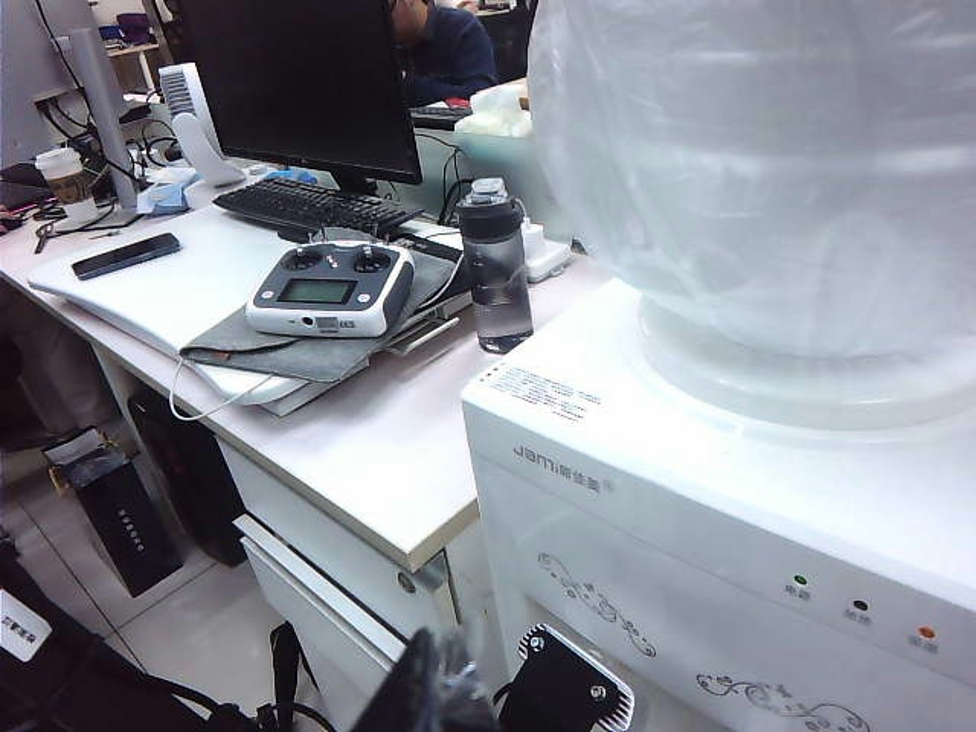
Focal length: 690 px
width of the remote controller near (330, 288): 18 centimeters
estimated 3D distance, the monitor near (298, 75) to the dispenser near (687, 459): 98 centimeters
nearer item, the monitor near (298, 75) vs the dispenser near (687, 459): The dispenser
